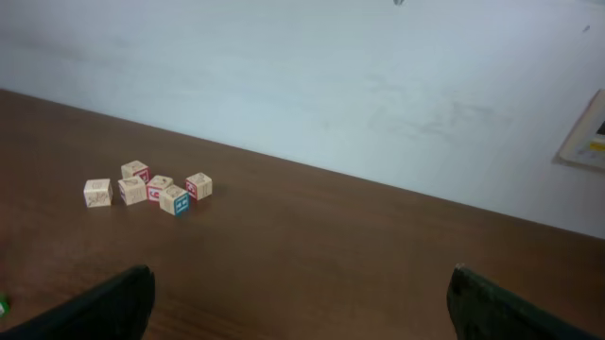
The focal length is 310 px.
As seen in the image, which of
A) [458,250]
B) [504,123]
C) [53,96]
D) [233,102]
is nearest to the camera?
[458,250]

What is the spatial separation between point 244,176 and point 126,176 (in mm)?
201

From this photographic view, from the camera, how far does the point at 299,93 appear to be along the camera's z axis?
603 mm

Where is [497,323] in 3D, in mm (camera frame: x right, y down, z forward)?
(47, 37, 72)

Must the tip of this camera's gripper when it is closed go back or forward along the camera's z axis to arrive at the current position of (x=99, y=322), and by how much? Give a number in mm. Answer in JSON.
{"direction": "back", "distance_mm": 25}

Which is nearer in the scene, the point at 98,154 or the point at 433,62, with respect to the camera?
the point at 433,62

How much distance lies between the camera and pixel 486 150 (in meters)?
0.576

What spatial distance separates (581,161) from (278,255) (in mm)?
562

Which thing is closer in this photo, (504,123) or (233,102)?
(504,123)

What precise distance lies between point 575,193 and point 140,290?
2.459 feet

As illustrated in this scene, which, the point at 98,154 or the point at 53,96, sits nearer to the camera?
the point at 98,154

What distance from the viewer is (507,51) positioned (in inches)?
19.56

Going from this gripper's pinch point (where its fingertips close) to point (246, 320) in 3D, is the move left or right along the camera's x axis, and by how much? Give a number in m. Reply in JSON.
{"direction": "left", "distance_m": 0.059}

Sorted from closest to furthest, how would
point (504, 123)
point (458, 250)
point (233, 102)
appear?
point (458, 250), point (504, 123), point (233, 102)

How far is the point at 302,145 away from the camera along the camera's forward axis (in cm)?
65.5

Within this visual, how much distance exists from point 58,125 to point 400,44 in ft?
2.339

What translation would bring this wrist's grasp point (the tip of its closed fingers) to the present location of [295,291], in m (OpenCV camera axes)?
(-0.005, 0.118, 0.287)

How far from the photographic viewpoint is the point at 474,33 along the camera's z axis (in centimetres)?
49.5

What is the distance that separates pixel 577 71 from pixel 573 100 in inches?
1.91

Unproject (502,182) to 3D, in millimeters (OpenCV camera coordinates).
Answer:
(397, 27, 597)

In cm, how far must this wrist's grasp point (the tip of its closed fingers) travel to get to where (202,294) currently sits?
30.7

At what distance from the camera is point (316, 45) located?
1.824 ft

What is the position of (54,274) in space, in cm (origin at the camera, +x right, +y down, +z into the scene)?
(-28.2, 12.1, 34.8)

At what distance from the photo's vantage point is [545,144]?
54.8 centimetres

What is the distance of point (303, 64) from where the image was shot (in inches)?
22.68

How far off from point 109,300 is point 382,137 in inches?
22.90

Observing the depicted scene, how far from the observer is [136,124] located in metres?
0.710
